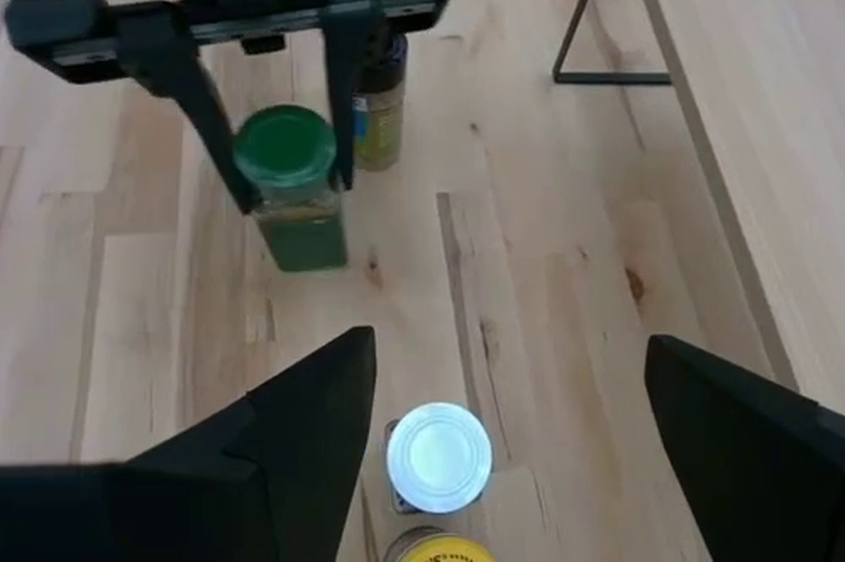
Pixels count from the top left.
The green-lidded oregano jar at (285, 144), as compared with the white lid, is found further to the left in the image.
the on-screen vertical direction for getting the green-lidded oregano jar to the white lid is down
